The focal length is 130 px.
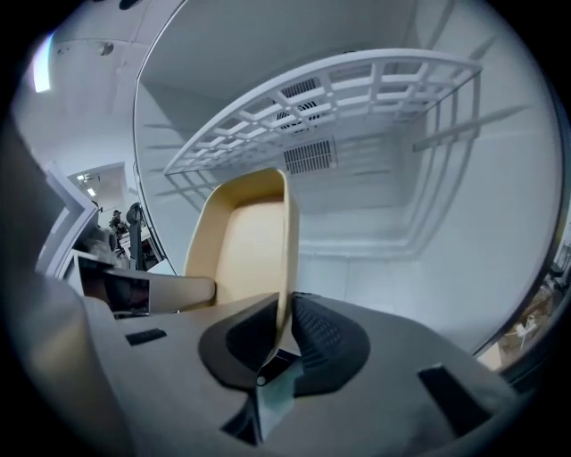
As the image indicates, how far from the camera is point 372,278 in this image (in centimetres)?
16.9

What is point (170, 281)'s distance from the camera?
96 millimetres

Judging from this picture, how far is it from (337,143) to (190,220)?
287mm

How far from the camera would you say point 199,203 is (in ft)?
0.737

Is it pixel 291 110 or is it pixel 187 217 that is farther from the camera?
pixel 187 217

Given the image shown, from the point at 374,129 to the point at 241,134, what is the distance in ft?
0.647

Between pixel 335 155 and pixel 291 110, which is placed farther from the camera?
pixel 335 155

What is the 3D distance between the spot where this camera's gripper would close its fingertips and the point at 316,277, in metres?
0.117

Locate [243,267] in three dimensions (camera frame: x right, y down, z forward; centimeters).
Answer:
(-4.9, 4.6, 14.5)

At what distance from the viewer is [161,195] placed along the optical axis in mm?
166

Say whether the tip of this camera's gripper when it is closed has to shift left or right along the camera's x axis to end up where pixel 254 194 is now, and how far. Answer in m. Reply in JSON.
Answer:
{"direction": "left", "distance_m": 0.031}

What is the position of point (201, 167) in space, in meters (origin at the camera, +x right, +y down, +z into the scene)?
(-0.152, -0.107, 0.206)

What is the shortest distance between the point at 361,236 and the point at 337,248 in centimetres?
5.2

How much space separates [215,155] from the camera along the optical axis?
17.2 cm

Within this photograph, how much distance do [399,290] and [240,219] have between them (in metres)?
0.229

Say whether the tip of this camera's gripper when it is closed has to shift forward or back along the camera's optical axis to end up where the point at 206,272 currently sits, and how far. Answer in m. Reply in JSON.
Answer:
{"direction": "forward", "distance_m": 0.038}

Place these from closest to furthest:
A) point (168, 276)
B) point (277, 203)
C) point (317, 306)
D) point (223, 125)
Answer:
1. point (317, 306)
2. point (168, 276)
3. point (277, 203)
4. point (223, 125)

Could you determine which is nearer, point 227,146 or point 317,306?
point 317,306

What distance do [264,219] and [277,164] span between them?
0.158 meters

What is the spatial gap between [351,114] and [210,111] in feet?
0.958

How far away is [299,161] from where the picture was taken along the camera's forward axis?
0.778ft

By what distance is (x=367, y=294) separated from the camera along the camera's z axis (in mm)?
151

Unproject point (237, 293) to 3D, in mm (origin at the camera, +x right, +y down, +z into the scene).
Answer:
(-55, 75, 139)

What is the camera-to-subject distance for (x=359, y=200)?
218 millimetres

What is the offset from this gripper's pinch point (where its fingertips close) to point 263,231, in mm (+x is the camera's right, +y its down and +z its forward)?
(-18, -48, 42)

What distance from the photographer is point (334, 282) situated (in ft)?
0.612

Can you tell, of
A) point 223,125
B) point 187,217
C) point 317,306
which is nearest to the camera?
point 317,306
